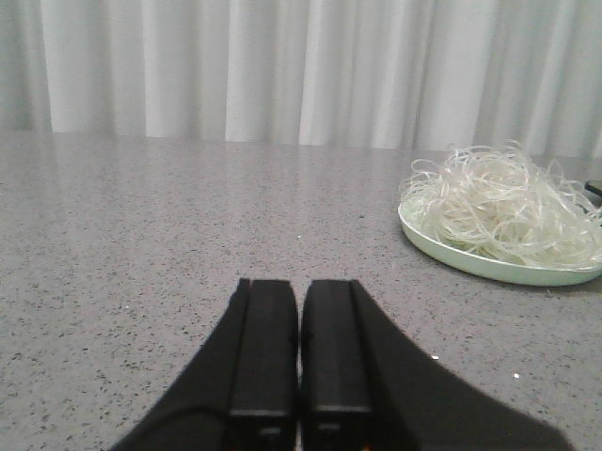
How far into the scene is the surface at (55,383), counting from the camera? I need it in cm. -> About 23.2 cm from the camera.
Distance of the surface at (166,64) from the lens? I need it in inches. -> It's 29.7 in away.
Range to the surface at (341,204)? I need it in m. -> It's roughly 0.515 m from the lens.
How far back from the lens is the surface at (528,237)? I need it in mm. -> Around 347 mm.
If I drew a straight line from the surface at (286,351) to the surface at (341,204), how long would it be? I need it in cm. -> roughly 43.2 cm
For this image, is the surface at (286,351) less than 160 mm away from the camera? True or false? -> true
